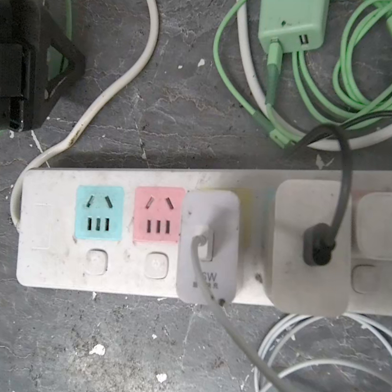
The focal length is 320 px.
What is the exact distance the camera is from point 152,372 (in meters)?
0.222

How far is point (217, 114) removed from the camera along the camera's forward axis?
9.54 inches

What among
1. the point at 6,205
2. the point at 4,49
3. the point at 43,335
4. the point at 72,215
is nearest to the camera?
the point at 4,49

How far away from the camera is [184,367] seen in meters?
0.219

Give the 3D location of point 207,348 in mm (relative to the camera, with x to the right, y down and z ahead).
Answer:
(8, 101, 218)

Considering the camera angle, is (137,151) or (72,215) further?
(137,151)

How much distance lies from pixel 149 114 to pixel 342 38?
0.141 m

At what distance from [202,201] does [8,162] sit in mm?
203

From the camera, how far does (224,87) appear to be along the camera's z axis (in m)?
0.245

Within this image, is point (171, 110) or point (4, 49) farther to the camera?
point (171, 110)

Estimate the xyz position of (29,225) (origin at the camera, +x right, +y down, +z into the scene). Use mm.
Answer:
(-117, 20, 222)

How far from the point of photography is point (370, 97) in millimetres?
225

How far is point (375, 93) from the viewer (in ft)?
0.738

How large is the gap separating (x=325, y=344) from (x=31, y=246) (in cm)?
20.9

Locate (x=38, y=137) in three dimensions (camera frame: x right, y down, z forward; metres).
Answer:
(-0.129, -0.044, 0.267)

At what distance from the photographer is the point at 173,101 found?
0.820 feet

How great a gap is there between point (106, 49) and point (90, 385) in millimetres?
245

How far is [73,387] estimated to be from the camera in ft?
0.755

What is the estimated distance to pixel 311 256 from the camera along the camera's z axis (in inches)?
4.98

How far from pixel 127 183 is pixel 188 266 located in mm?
89

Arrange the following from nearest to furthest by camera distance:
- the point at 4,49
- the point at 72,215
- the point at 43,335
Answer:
1. the point at 4,49
2. the point at 72,215
3. the point at 43,335

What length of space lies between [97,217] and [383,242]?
0.166 meters
